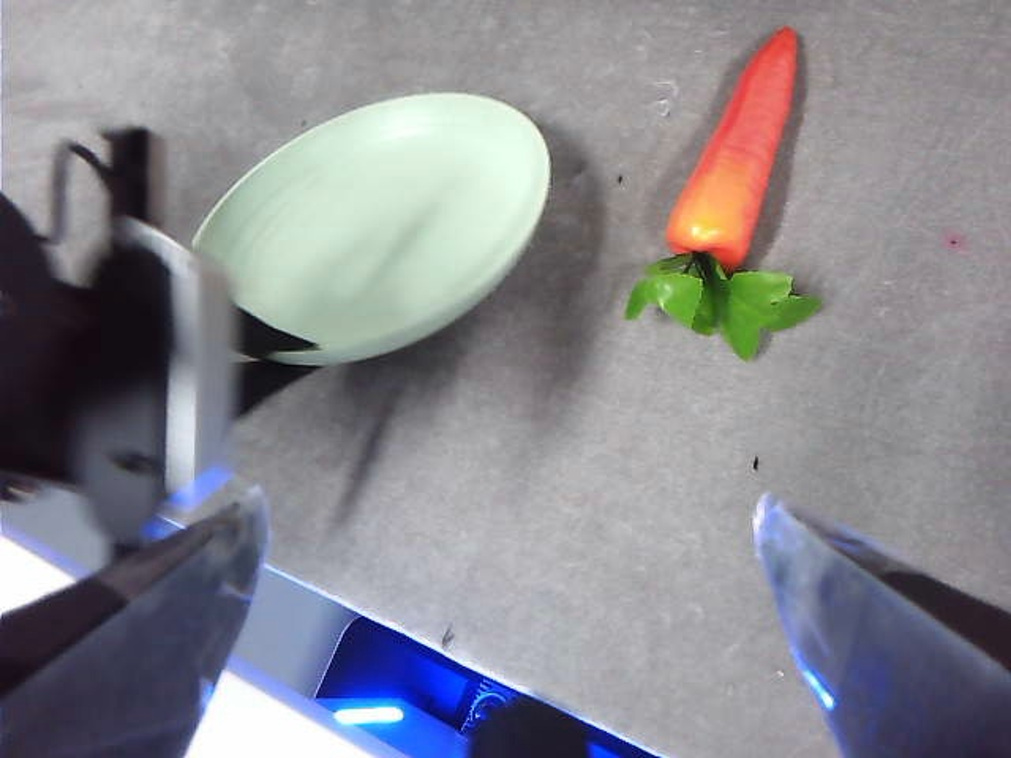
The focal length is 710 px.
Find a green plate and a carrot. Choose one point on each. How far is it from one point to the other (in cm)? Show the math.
Green plate: at (376, 228), depth ≈ 39.5 cm
Carrot: at (714, 217), depth ≈ 31.9 cm
Gap in the image plane ≈ 16.7 cm
Depth gap = 39.5 − 31.9 = 7.6 cm
Total distance = √(gap in the image plane² + depth gap²) = √(16.7² + 7.6²) = 18.3 cm
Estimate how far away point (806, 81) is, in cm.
36.3
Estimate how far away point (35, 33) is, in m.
0.581
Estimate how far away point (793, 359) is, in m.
0.324
